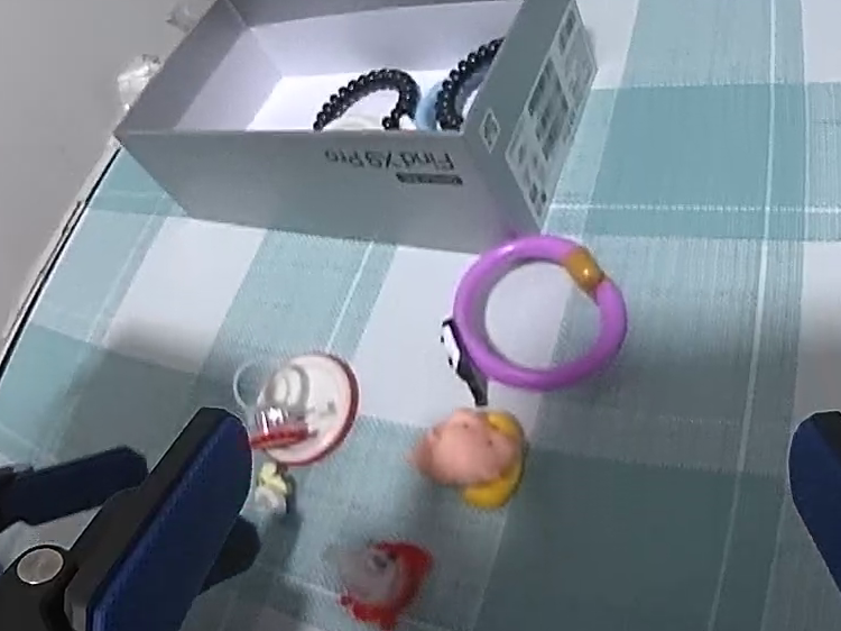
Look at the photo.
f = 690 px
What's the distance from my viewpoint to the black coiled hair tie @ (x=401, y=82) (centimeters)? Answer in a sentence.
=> I'd estimate 30.2 centimetres.
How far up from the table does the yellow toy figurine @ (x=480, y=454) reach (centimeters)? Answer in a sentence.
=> It stands 2.0 centimetres high.
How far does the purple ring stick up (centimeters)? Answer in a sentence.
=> Its top is 1.7 centimetres up.
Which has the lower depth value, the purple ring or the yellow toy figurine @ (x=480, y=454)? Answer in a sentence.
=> It looks like the yellow toy figurine is nearer.
